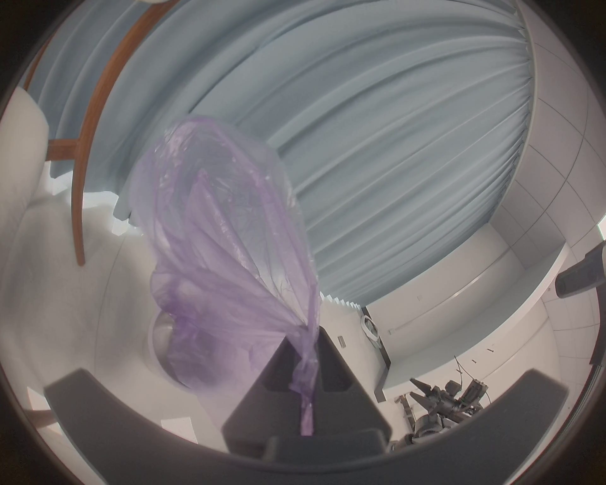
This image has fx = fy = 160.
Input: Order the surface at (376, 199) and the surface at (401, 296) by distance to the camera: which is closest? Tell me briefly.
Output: The surface at (376, 199).
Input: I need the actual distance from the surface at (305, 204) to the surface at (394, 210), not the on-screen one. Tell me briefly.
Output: Looks like 57 cm.
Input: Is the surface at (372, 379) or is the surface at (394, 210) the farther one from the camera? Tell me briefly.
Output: The surface at (372, 379) sits farther back.
